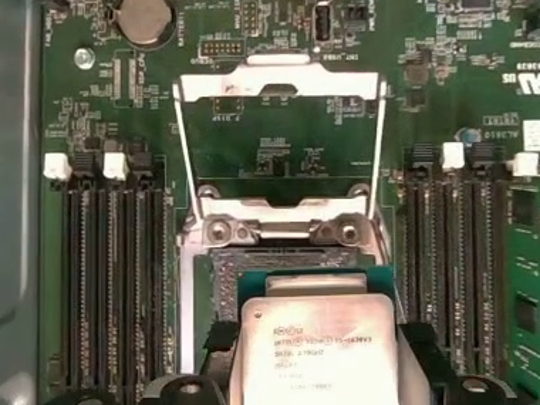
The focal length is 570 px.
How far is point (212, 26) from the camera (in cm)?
21.0
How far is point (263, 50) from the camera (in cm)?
20.9
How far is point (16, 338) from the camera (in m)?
0.19
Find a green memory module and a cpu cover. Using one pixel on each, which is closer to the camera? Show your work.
Green memory module: pixel (527, 289), depth ≈ 18.4 cm
Cpu cover: pixel (280, 83), depth ≈ 20.6 cm
Depths: 18.4 < 20.6
Closer to the camera: green memory module
